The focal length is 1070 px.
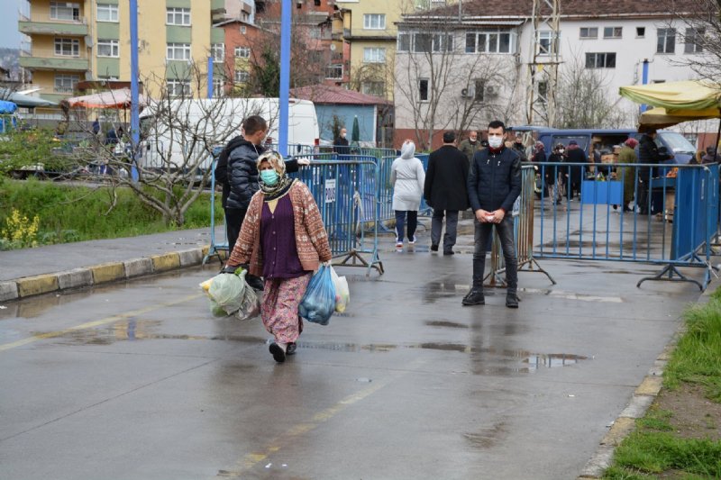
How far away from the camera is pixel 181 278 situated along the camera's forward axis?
45.1 ft

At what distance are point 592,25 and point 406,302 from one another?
217ft

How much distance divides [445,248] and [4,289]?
7.56 metres

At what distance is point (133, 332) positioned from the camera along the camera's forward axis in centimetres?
965

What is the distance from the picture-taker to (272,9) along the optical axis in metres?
73.6

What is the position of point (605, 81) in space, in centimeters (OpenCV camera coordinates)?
(1690, -1096, 7412)

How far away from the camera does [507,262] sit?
1147 centimetres

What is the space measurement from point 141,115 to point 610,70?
1983 inches

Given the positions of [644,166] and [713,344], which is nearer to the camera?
[713,344]

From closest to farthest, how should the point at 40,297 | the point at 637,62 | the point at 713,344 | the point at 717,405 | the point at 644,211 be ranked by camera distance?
the point at 717,405
the point at 713,344
the point at 40,297
the point at 644,211
the point at 637,62

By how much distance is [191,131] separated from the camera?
19188 millimetres

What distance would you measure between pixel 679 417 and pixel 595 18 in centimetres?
7042

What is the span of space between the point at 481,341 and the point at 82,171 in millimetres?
12593

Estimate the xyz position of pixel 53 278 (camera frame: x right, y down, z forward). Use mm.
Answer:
(-3494, 441, 12219)

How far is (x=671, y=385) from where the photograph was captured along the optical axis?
7238 millimetres

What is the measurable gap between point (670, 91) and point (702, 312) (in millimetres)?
10178

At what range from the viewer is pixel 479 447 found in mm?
6035

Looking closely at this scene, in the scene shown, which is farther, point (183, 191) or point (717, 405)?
point (183, 191)

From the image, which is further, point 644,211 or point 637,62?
point 637,62

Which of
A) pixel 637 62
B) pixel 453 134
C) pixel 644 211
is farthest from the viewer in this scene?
pixel 637 62

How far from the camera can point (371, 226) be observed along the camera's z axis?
20297 mm

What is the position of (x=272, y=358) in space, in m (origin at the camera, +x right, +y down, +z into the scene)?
(-0.70, 0.95, 8.55)

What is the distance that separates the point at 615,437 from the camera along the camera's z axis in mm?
5949
